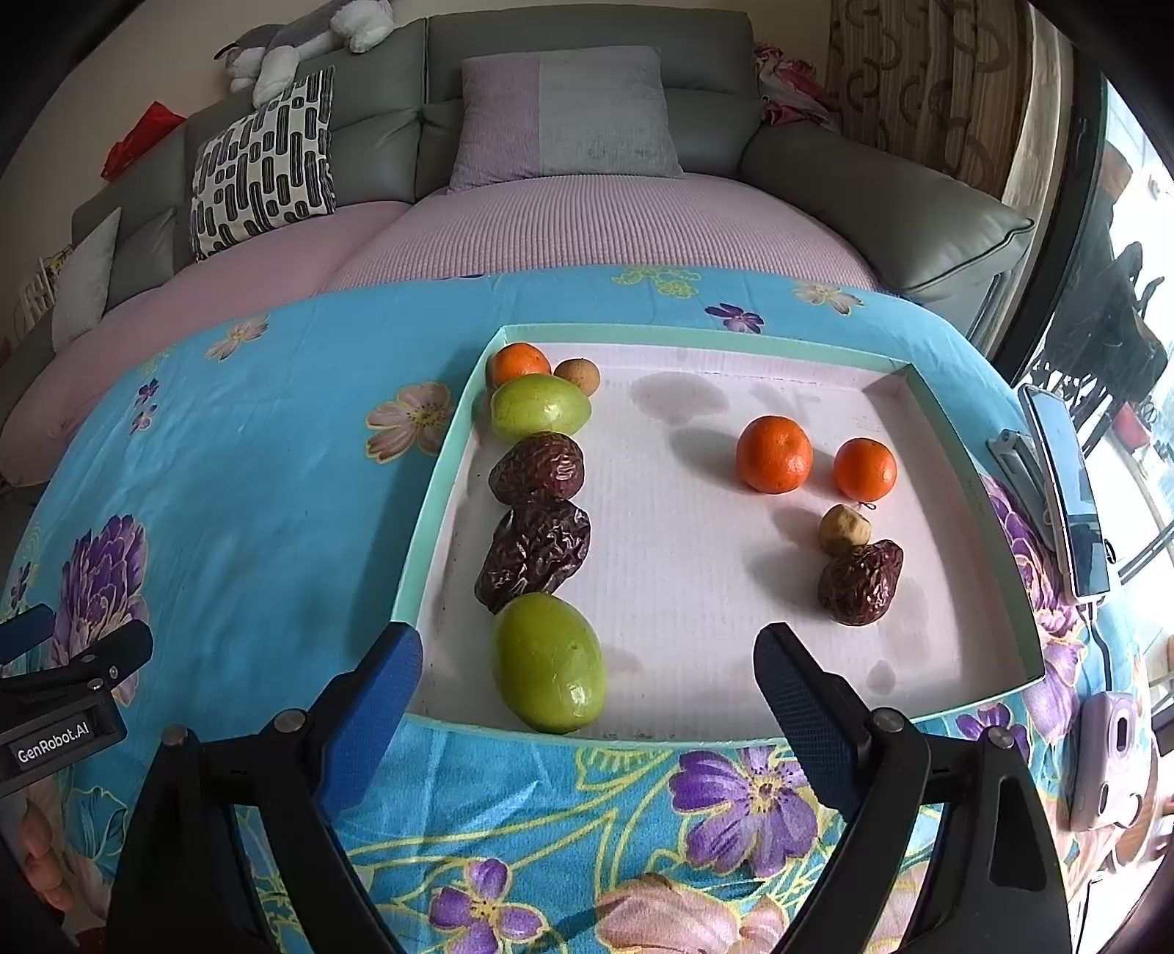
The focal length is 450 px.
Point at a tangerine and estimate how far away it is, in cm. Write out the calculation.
Pixel: (517, 362)
Edges: (487, 372), (543, 354)
Span in pixels = √((543 - 487)² + (372 - 354)²) = 59 px
True span ≈ 3.4 cm
Distance = focal length · true span / span in pixels = 450 · 3.4 / 59 = 25.9 cm
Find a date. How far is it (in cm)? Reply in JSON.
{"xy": [861, 581], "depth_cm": 15.5}
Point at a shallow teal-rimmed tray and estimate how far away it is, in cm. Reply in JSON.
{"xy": [434, 514], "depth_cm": 19.2}
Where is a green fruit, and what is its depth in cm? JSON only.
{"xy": [537, 406], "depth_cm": 21.8}
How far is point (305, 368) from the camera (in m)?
0.307
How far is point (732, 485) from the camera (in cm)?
22.2
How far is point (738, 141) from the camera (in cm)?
70.2
